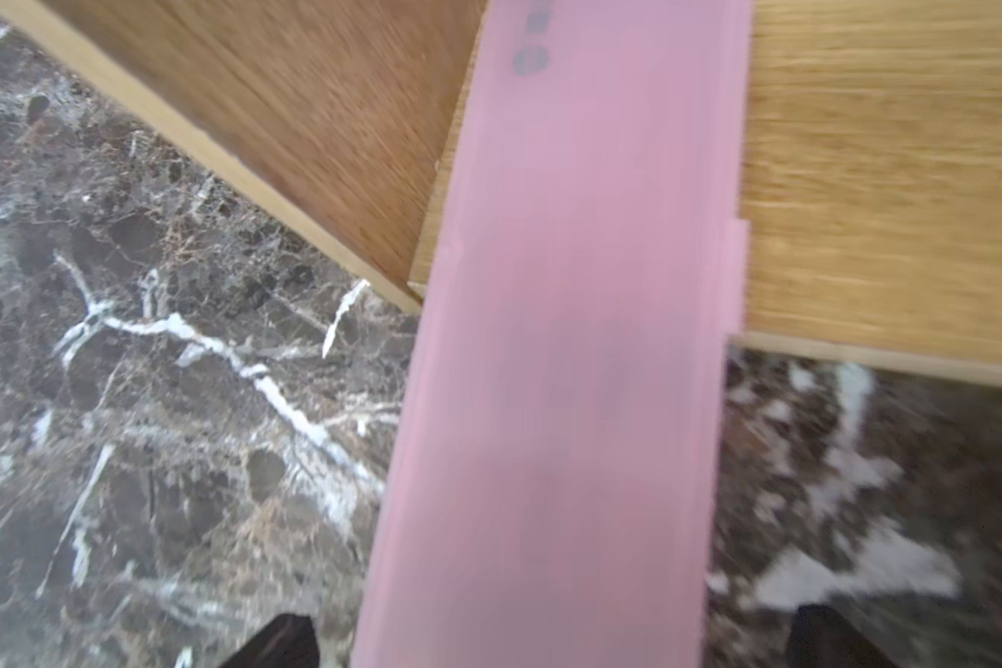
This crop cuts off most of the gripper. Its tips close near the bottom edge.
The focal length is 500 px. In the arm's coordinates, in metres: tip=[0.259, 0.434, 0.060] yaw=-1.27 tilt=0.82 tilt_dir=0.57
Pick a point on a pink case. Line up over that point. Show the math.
Pink case: pixel (526, 652)
Going straight down, the gripper lands at: (557, 635)
Offset right in the picture ≈ -0.006 m
Offset up in the picture ≈ -0.003 m
Picture right, in the arm's axes = (cos(yaw), sin(yaw)) = (cos(-1.27), sin(-1.27)) = (0.296, -0.955)
Picture up, in the arm's axes = (-sin(yaw), cos(yaw)) = (0.955, 0.296)
Move = offset right × picture right + offset up × picture up = -0.006 × (0.296, -0.955) + (-0.003) × (0.955, 0.296) = (-0.005, 0.005) m
Target = tip + move = (0.259, 0.434) + (-0.005, 0.005) = (0.254, 0.439) m
Distance to move = √((-0.005)² + 0.005²) = 0.007 m
Lined up before the move (within 0.02 m)? 0.007 < 0.02, so yes
